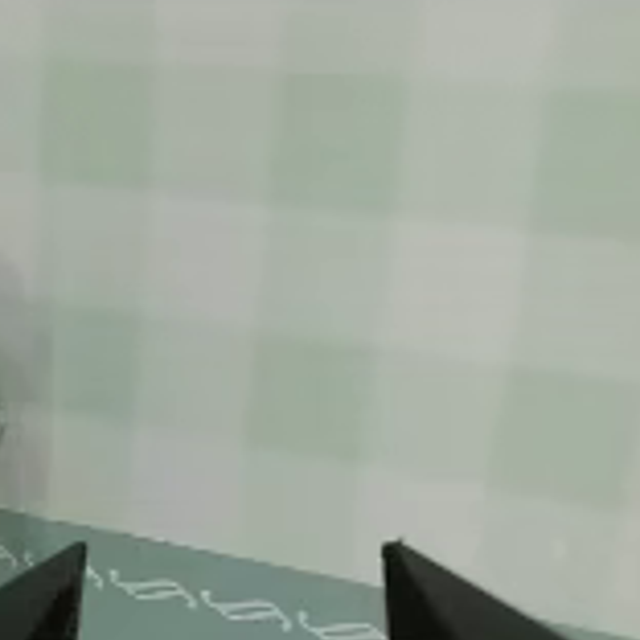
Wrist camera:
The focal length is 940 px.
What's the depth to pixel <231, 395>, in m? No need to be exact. Pixel <231, 395> sits about 0.33 metres away.
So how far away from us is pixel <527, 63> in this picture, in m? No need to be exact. I'd say 0.30 metres.
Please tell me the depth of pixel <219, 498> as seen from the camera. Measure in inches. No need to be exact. Looks like 13 inches.
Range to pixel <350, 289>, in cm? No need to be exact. Maybe 31 centimetres.
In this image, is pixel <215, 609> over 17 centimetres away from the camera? yes
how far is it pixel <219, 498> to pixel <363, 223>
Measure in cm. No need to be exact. Approximately 11 centimetres.
